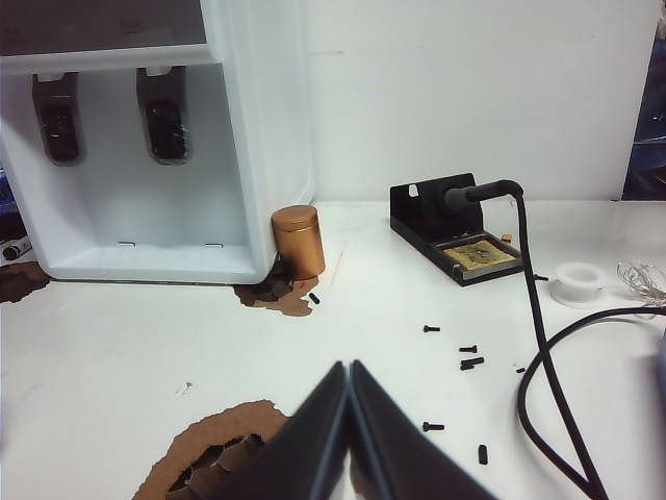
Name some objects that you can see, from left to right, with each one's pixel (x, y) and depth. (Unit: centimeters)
1. white plastic cabinet: [114, 211], 52.7 cm
2. copper-colored canister: [296, 228], 47.9 cm
3. black soldering iron holder: [420, 214], 54.1 cm
4. white plastic spool: [577, 284], 43.1 cm

